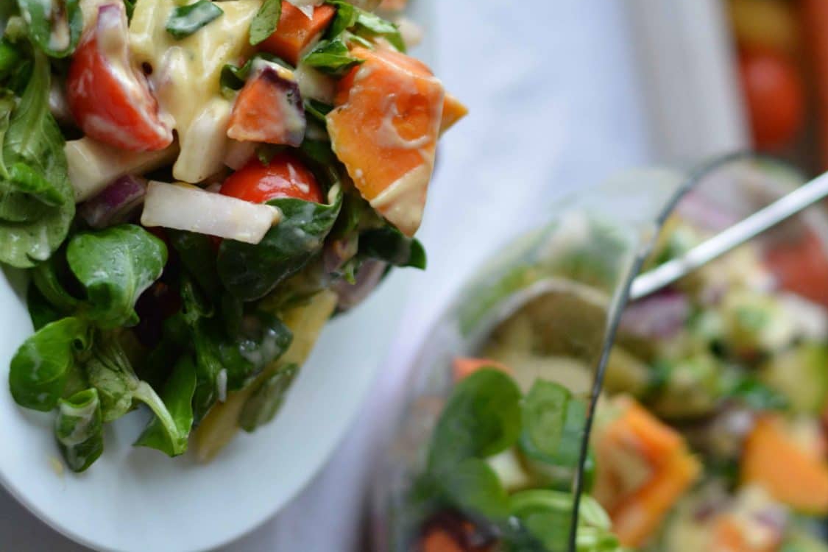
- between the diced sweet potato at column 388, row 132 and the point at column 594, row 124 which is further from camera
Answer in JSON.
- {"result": "point at column 594, row 124"}
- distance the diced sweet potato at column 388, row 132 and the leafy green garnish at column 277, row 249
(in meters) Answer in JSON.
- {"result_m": 0.029}
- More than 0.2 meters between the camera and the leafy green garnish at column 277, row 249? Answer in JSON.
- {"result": true}
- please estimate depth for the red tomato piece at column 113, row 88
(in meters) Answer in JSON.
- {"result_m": 0.265}
